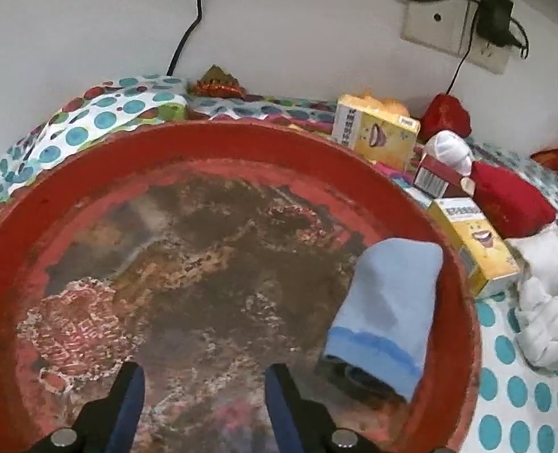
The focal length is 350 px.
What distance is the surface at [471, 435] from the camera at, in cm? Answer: 16.4 centimeters from the camera.
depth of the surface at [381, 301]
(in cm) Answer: The depth is 18.1 centimeters.
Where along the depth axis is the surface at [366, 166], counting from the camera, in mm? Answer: Looks like 276 millimeters.
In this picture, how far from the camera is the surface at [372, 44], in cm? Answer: 39.2 centimeters from the camera.
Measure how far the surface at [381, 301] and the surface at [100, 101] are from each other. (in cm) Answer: Looks like 35.3 centimeters.
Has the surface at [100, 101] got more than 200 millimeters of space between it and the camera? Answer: yes
